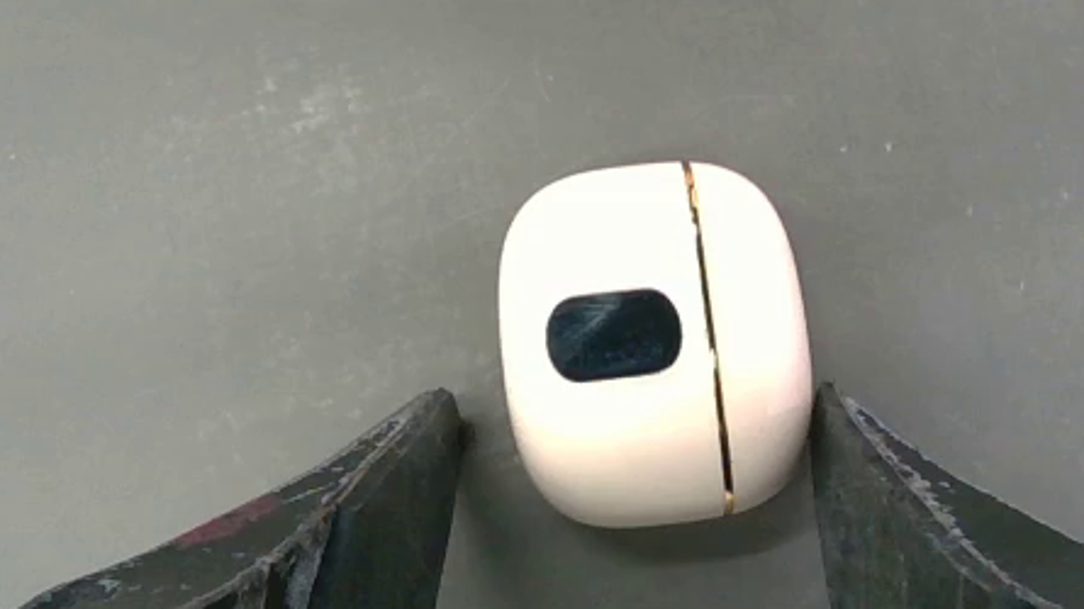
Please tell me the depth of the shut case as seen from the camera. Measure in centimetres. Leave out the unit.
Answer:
13.0
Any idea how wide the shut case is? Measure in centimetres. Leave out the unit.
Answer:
4.3
